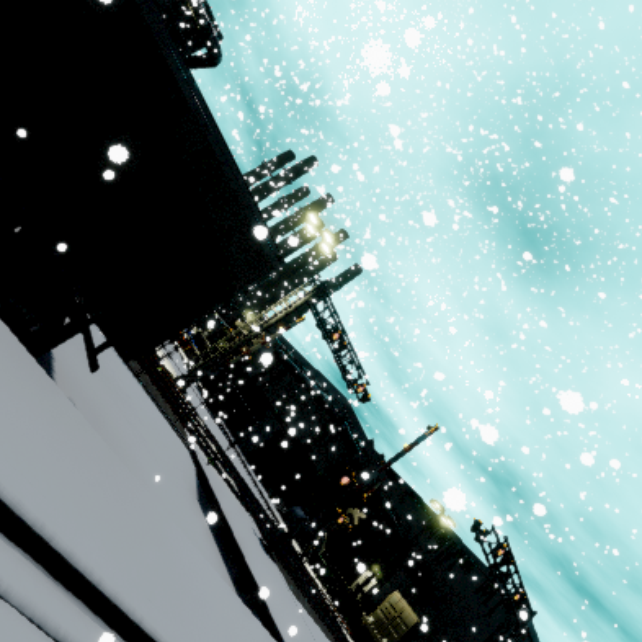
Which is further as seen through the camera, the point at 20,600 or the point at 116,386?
the point at 116,386

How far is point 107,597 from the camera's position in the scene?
4.58 m

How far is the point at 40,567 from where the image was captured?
4.15 metres

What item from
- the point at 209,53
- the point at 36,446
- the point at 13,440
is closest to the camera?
the point at 13,440

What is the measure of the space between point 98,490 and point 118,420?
5874 millimetres

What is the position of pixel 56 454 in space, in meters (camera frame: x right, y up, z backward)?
(-2.56, -1.25, -5.25)

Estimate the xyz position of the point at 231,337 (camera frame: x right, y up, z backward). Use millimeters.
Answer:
(-4821, -691, -28100)

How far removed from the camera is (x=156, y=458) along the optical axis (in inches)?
500

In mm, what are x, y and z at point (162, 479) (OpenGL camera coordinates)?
(-3519, -3395, -12089)

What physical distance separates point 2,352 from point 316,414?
47852mm

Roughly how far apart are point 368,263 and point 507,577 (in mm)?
29030

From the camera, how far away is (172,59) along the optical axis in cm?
654

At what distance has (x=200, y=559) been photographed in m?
8.49

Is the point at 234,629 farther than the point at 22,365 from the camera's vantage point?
Yes

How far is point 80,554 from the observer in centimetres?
437

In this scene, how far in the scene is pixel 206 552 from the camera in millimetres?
11930

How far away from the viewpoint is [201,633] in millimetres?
6389

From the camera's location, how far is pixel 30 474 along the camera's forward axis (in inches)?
174

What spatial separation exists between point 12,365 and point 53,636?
104 inches

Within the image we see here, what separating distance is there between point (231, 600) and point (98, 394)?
15.6ft

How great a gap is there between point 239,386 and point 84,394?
38654 millimetres

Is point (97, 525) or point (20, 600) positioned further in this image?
point (97, 525)

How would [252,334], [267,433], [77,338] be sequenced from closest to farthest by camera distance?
[77,338], [252,334], [267,433]
